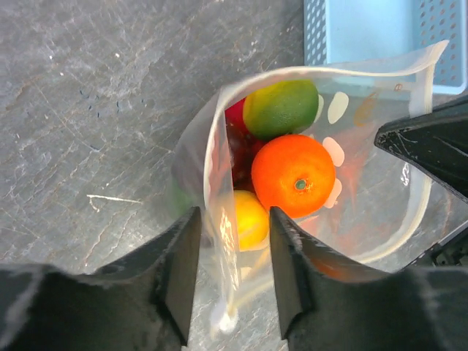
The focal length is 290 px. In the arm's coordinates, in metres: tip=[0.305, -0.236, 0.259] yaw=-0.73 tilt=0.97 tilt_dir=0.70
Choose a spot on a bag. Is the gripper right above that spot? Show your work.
Bag: at (374, 175)
Spot straight below the gripper: (201, 202)
Offset right in the picture ≈ 0.268 m
Offset up in the picture ≈ 0.038 m
Picture right, in the arm's axes = (cos(yaw), sin(yaw)) = (cos(-0.73), sin(-0.73)) = (0.745, -0.667)
Picture up, in the arm's axes = (-sin(yaw), cos(yaw)) = (0.667, 0.745)
Move = offset right * picture right + offset up * picture up = 0.268 * (0.745, -0.667) + 0.038 * (0.667, 0.745) = (0.225, -0.150) m
New position = tip + move = (0.305, -0.236) + (0.225, -0.150) = (0.530, -0.386) m
Distance to move = sqrt(0.225^2 + (-0.150)^2) = 0.270 m
Lined up (within 0.02 m)? 0.270 >= 0.02, so no
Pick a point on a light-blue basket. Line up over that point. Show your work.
Light-blue basket: at (345, 31)
Spot straight below the gripper: (201, 202)
Offset right in the picture ≈ 0.222 m
Offset up in the picture ≈ 0.262 m
Picture right, in the arm's axes = (cos(yaw), sin(yaw)) = (cos(-0.73), sin(-0.73)) = (0.745, -0.667)
Picture up, in the arm's axes = (-sin(yaw), cos(yaw)) = (0.667, 0.745)
Move = offset right * picture right + offset up * picture up = 0.222 * (0.745, -0.667) + 0.262 * (0.667, 0.745) = (0.340, 0.047) m
New position = tip + move = (0.305, -0.236) + (0.340, 0.047) = (0.645, -0.189) m
Distance to move = sqrt(0.340^2 + 0.047^2) = 0.343 m
Lined up before the move (within 0.02 m)? 0.343 >= 0.02, so no
